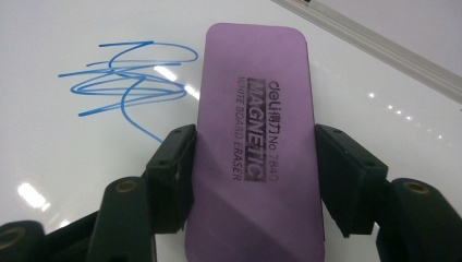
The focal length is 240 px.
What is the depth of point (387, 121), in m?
0.135
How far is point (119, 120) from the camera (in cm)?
12.8
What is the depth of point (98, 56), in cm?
14.3
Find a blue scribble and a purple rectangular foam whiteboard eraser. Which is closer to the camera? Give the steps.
Blue scribble: pixel (148, 90), depth ~ 13.6 cm
Purple rectangular foam whiteboard eraser: pixel (255, 218), depth ~ 8.0 cm
Depths: 8.0 < 13.6
Closer: purple rectangular foam whiteboard eraser
